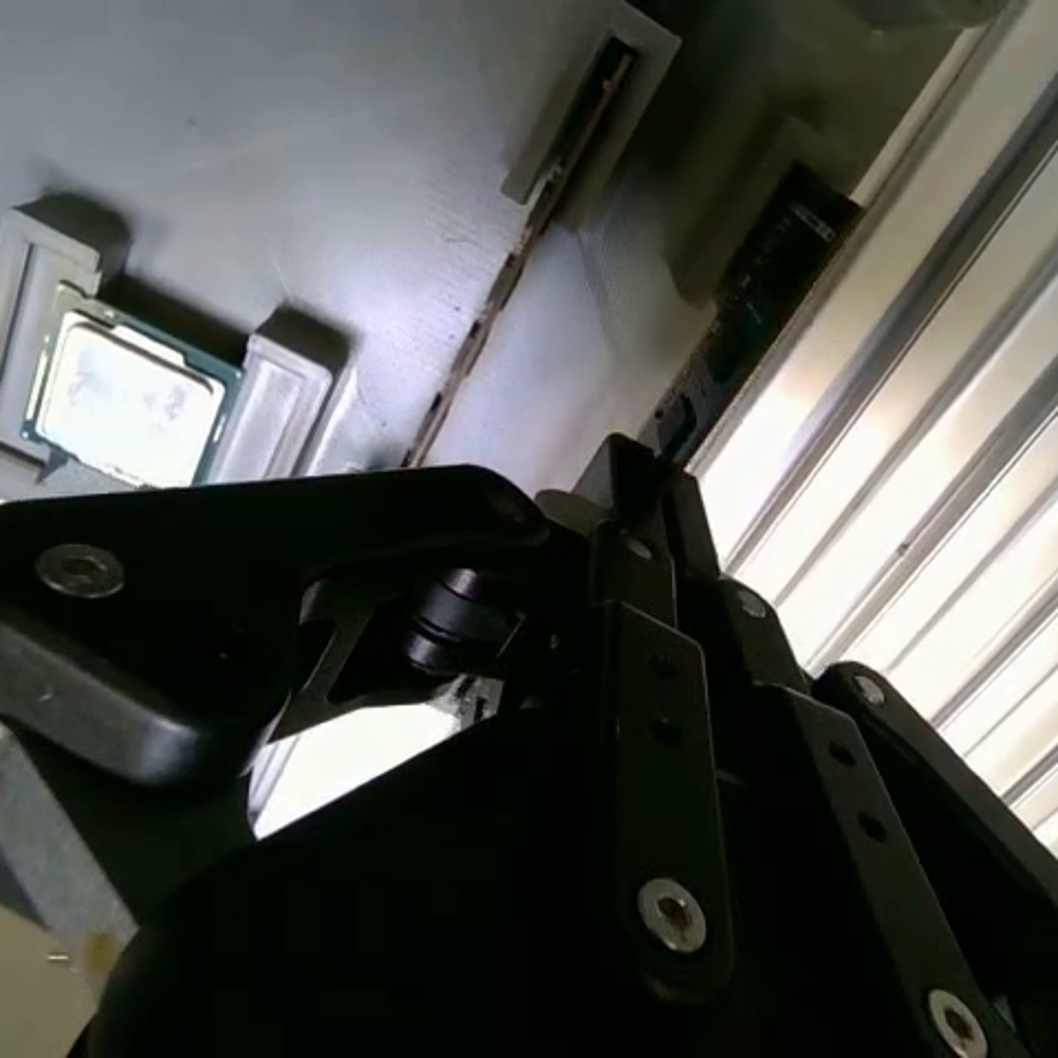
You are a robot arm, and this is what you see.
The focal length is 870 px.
grip width for the square silver processor at x=128, y=408 ... 1.4 in.
the square silver processor at x=128, y=408 camera distance ... 6.9 in.
